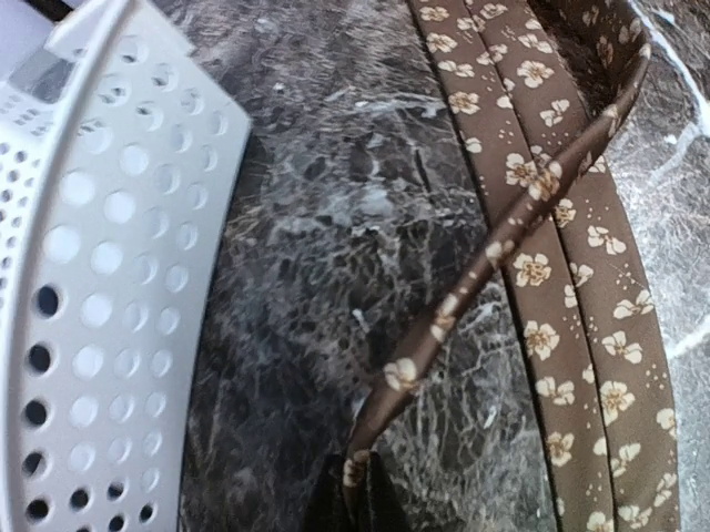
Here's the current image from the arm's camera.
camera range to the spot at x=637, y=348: 83mm
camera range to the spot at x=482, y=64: 120mm
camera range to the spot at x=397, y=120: 131mm
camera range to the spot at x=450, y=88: 123mm
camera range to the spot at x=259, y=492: 118mm
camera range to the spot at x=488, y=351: 103mm
